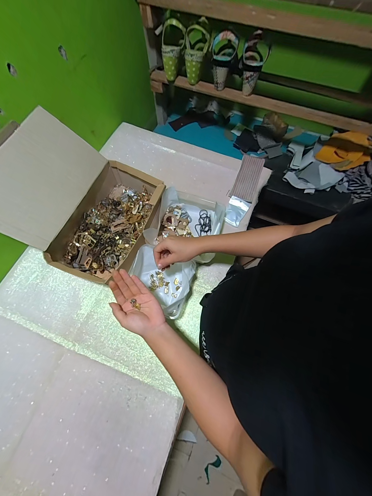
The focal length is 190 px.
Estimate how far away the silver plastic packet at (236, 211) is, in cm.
63.3
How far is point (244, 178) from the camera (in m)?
0.656
